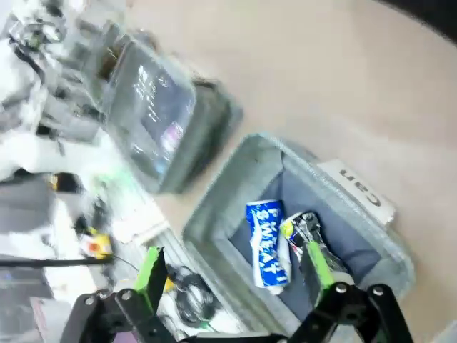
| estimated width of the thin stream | Thin stream not found |
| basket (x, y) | x=215, y=207 |
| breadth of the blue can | 48 millimetres |
